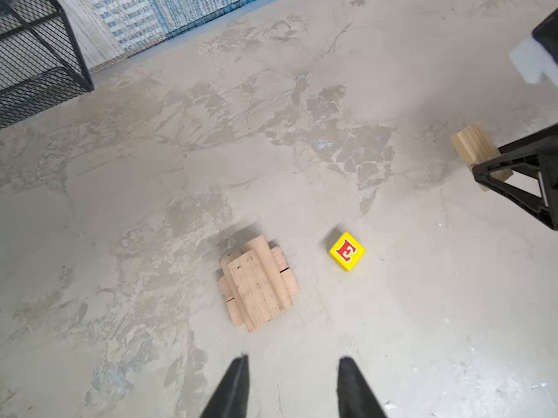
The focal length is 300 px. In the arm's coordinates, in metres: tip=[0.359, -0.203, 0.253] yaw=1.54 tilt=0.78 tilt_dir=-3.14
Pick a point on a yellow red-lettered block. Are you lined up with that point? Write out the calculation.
Yellow red-lettered block: at (347, 252)
Going straight down, the gripper lands at: (299, 299)
Gap right in the picture ≈ 0.054 m
Gap up in the picture ≈ 0.045 m
Picture right, in the arm's axes = (cos(yaw), sin(yaw)) = (cos(1.54), sin(1.54)) = (0.031, 1.000)
Picture up, in the arm's axes = (-sin(yaw), cos(yaw)) = (-1.000, 0.031)
Move = gap right * picture right + gap up * picture up = 0.054 * (0.031, 1.000) + 0.045 * (-1.000, 0.031) = (-0.043, 0.055) m
Goal = tip + move = (0.359, -0.203) + (-0.043, 0.055) = (0.316, -0.148) m
Length of the move = sqrt((-0.043)^2 + 0.055^2) = 0.070 m
Lined up (within 0.02 m)? 0.070 >= 0.02, so no
